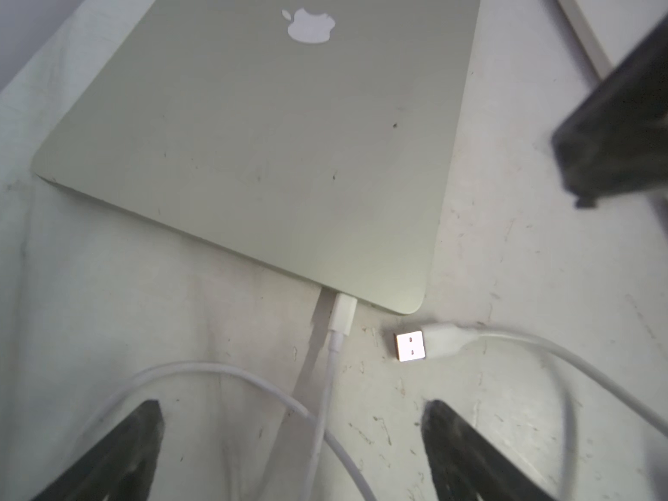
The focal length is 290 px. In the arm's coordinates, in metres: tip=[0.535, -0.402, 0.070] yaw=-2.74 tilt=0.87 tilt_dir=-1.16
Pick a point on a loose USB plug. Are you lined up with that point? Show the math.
Loose USB plug: pixel (411, 352)
Going straight down, the gripper lands at: (300, 409)
Error right in the picture ≈ 0.053 m
Error up in the picture ≈ 0.023 m
Picture right, in the arm's axes = (cos(yaw), sin(yaw)) = (cos(-2.74), sin(-2.74)) = (-0.920, -0.391)
Picture up, in the arm's axes = (-sin(yaw), cos(yaw)) = (0.391, -0.920)
Move = error right × picture right + error up × picture up = 0.053 × (-0.920, -0.391) + 0.023 × (0.391, -0.920) = (-0.040, -0.042) m
New position = tip + move = (0.535, -0.402) + (-0.040, -0.042) = (0.495, -0.444) m
Length of the move = √((-0.040)² + (-0.042)²) = 0.058 m
Lined up (within 0.02 m)? 0.058 ≥ 0.02, so no
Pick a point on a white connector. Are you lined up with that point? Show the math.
White connector: pixel (344, 312)
Going straight down, the gripper lands at: (300, 409)
Error right in the picture ≈ 0.021 m
Error up in the picture ≈ 0.040 m
Picture right, in the arm's axes = (cos(yaw), sin(yaw)) = (cos(-2.74), sin(-2.74)) = (-0.920, -0.391)
Picture up, in the arm's axes = (-sin(yaw), cos(yaw)) = (0.391, -0.920)
Move = error right × picture right + error up × picture up = 0.021 × (-0.920, -0.391) + 0.040 × (0.391, -0.920) = (-0.004, -0.045) m
New position = tip + move = (0.535, -0.402) + (-0.004, -0.045) = (0.531, -0.447) m
Length of the move = √((-0.004)² + (-0.045)²) = 0.045 m
Lined up (within 0.02 m)? 0.045 ≥ 0.02, so no
